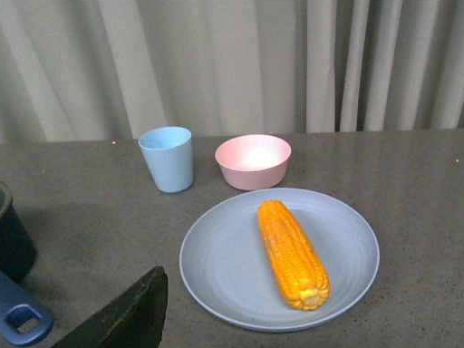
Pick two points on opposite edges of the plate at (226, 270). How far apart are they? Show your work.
Real size ≈ 21.7 cm
Edges: (179, 260), (379, 260)
Size in the image = 379 − 179 = 200 px
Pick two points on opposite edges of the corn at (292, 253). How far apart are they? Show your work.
Real size ≈ 4.8 cm
Edges: (271, 264), (311, 244)
Size in the image = √((311 − 271)² + (264 − 244)²) = 45 px
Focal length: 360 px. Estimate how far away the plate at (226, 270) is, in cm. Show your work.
Depth = focal length × real size ÷ size in the image = 360 × 21.7 ÷ 200 = 39.1 cm
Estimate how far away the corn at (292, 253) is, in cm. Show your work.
Depth = focal length × real size ÷ size in the image = 360 × 4.8 ÷ 45 = 38.4 cm
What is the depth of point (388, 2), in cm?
58.0
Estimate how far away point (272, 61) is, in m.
0.643
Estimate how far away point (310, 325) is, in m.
0.329
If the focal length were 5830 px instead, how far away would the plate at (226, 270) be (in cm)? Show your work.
Depth = focal length × real size ÷ size in the image = 5830 × 21.7 ÷ 200 = 632.6 cm
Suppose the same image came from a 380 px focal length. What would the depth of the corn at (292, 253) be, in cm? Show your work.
Depth = focal length × real size ÷ size in the image = 380 × 4.8 ÷ 45 = 40.5 cm
